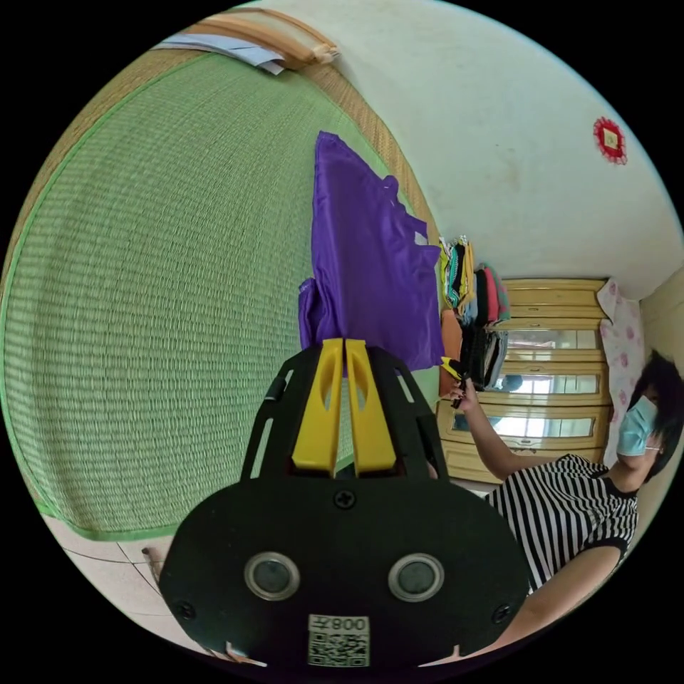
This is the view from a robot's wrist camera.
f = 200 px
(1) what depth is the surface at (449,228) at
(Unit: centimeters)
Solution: 104.1 cm
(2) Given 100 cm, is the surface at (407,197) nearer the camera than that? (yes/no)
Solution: yes
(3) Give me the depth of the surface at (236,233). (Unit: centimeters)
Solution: 16.8 cm
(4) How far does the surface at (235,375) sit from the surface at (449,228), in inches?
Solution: 55.5 in
